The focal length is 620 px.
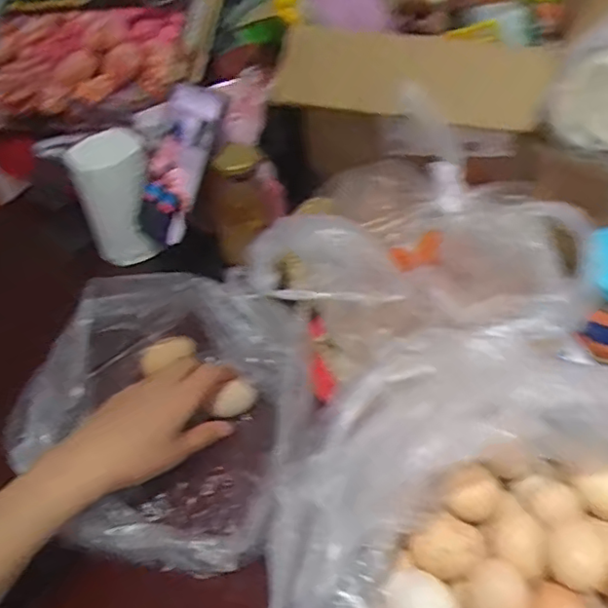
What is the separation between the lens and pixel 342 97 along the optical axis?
0.66 m

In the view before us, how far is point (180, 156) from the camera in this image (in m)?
0.62

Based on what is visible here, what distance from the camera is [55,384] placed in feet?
1.72

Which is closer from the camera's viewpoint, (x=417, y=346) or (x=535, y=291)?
(x=417, y=346)

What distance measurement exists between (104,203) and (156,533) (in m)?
0.36

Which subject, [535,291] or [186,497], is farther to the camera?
[186,497]

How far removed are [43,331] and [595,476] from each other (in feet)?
2.01

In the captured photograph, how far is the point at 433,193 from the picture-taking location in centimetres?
55.2

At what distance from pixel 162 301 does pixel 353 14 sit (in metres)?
0.33

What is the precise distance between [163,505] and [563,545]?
30.1 cm

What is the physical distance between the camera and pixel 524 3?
516mm

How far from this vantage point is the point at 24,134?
80.3 cm

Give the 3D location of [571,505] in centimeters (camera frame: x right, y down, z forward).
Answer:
(18.4, 13.8, 42.3)

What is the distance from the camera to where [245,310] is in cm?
51.5

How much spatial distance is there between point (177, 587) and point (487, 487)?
0.26 metres

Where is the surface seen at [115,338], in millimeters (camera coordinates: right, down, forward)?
(-175, 32, 570)

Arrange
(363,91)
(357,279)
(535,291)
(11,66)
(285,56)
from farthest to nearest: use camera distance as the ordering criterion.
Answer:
(11,66) → (363,91) → (285,56) → (535,291) → (357,279)

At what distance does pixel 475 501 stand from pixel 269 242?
0.23 m

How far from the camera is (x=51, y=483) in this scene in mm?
432

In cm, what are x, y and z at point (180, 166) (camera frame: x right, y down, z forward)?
(-12.5, -14.0, 62.6)

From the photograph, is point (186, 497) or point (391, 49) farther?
point (391, 49)

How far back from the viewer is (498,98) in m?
0.68

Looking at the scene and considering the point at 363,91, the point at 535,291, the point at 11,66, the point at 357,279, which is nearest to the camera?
the point at 357,279
